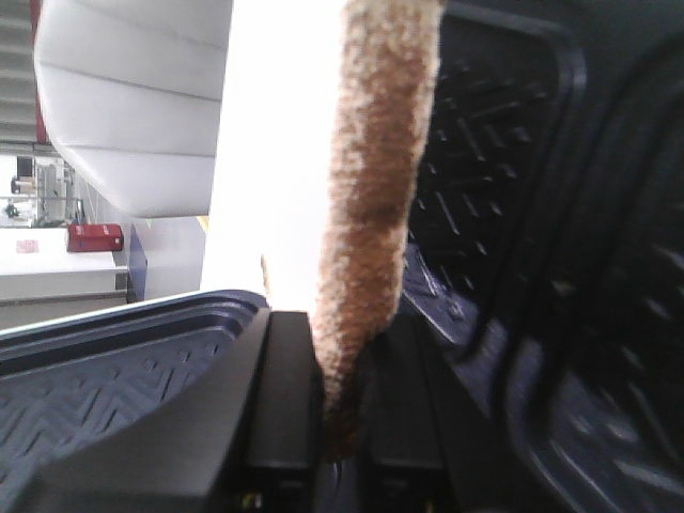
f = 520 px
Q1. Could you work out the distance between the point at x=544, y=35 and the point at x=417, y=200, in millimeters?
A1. 72 mm

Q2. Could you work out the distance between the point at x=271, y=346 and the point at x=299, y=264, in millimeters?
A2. 58 mm

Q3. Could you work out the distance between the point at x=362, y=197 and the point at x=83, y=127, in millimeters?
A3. 1098 mm

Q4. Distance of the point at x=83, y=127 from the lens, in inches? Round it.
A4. 41 in

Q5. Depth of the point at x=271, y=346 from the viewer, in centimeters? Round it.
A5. 10 cm

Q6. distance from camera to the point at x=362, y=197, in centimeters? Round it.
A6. 9 cm

